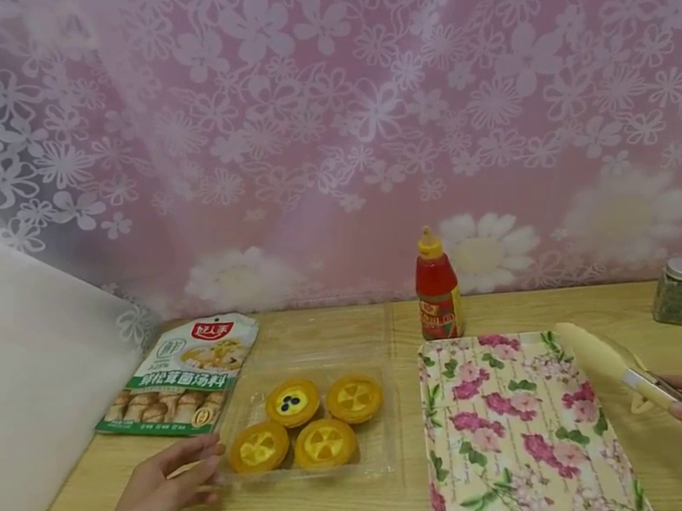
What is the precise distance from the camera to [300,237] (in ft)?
2.28

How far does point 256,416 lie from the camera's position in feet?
2.08

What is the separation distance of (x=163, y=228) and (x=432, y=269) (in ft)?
1.32

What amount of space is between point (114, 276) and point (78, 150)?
0.24m

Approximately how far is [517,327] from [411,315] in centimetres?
16.8

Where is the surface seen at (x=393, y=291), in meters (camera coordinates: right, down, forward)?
(0.091, 0.068, 0.771)

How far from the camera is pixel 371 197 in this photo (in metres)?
0.62

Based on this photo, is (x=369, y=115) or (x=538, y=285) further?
(x=538, y=285)

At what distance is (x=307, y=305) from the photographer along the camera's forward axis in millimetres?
814

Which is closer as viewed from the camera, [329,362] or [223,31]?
[223,31]

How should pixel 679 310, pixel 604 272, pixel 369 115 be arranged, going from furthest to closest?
pixel 604 272 > pixel 679 310 > pixel 369 115

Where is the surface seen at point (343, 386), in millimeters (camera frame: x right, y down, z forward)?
(4, 194, 609)

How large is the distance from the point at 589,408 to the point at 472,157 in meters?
0.38

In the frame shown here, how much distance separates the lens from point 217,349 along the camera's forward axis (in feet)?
2.48

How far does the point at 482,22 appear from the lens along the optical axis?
0.45 m

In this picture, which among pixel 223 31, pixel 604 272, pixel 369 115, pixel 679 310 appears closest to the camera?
pixel 223 31

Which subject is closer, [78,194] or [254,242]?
[78,194]

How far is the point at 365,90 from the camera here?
527mm

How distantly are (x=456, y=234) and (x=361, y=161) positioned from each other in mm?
204

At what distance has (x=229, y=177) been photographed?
0.60 metres

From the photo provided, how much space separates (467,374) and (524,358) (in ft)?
0.28

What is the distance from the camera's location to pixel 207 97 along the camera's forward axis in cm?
51.8

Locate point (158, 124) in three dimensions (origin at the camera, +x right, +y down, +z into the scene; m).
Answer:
(-0.220, -0.177, 0.551)
